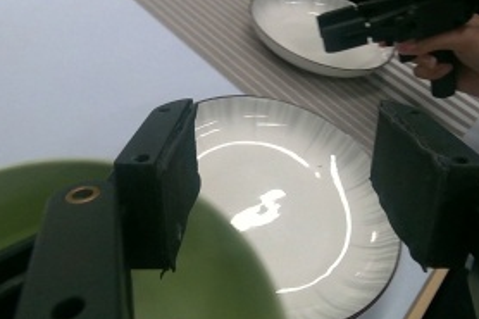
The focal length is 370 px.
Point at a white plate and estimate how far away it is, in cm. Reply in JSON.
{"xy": [283, 166], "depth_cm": 30.1}
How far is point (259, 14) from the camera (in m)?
0.446
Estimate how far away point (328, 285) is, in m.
0.235
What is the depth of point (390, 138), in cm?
9.6
